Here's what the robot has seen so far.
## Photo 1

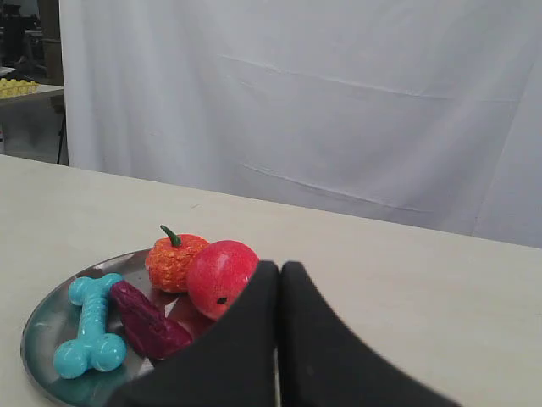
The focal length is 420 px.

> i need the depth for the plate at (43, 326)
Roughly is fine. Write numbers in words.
forty-two centimetres
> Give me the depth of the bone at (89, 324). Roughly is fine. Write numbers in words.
forty centimetres
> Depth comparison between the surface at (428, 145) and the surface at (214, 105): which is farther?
the surface at (214, 105)
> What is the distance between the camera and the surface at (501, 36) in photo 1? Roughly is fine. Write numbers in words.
eighty-six centimetres
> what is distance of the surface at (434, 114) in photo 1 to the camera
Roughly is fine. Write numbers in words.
ninety-six centimetres
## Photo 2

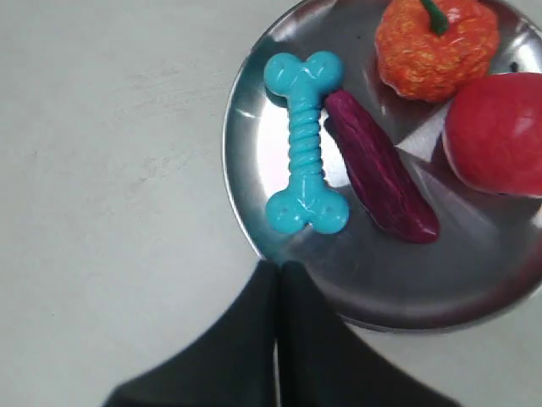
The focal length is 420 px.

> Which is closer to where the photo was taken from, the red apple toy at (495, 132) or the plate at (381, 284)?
the red apple toy
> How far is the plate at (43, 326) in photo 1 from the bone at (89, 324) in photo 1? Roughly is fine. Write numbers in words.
six centimetres
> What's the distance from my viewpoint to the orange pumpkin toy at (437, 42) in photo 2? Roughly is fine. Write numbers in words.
twenty-seven centimetres
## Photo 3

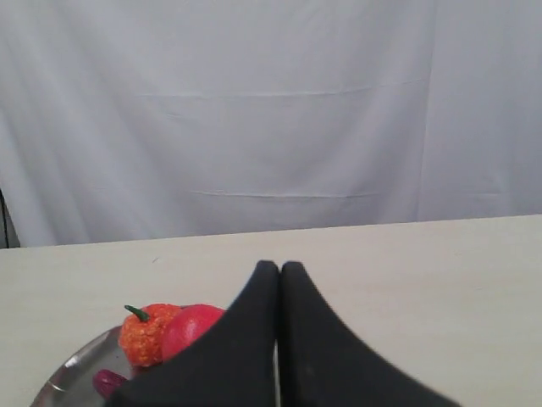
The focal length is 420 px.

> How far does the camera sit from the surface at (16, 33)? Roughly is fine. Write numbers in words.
one hundred five centimetres
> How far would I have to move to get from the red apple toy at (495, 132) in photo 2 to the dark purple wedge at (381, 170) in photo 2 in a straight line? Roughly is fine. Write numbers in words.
seven centimetres
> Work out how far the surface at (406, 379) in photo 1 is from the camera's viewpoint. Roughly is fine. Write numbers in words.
six centimetres
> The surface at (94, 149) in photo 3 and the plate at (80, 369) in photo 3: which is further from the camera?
the surface at (94, 149) in photo 3
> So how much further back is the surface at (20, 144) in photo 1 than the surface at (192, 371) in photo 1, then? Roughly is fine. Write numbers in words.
three hundred twenty-six centimetres
